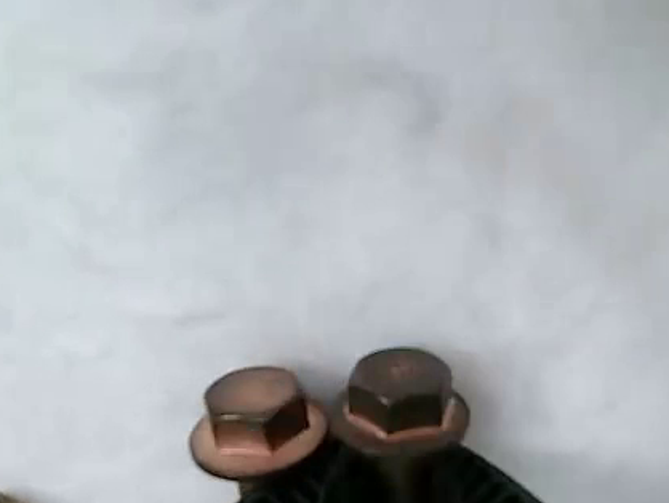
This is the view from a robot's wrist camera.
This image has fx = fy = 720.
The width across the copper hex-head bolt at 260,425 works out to 19 millimetres.
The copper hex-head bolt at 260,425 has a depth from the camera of 107 millimetres.
